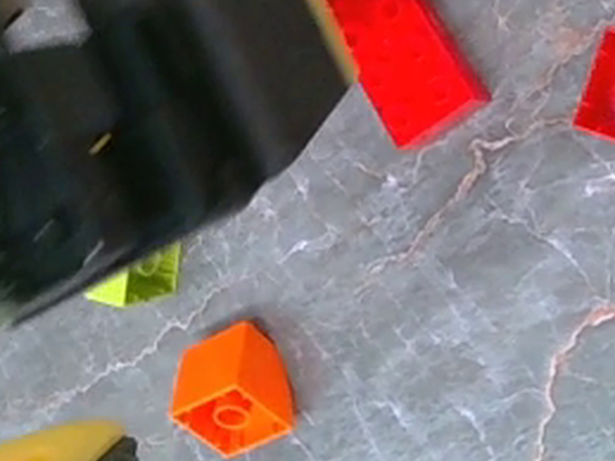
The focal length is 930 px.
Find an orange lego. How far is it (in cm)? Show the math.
Location: (233, 388)
Opposite edges: (172, 417), (285, 367)
Size in the image = √((285 - 172)² + (417 - 367)²) = 124 px
True size ≈ 4.3 cm
Distance from the camera = focal length × true size / size in the image = 930 × 4.3 / 124 = 32.2 cm
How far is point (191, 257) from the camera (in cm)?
36.2
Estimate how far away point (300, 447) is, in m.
0.339
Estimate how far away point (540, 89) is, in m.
0.306
